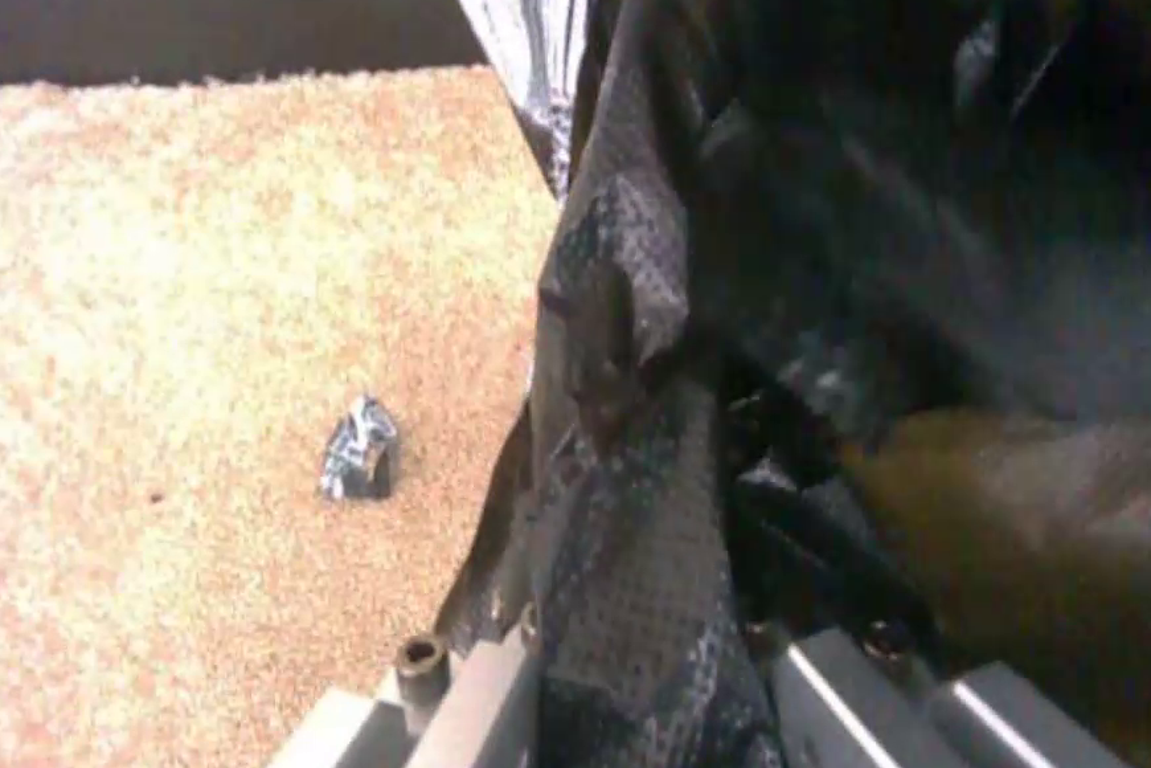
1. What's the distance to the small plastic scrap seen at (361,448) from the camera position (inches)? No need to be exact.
Approximately 13 inches.
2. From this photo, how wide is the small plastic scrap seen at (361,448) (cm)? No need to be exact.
About 4 centimetres.
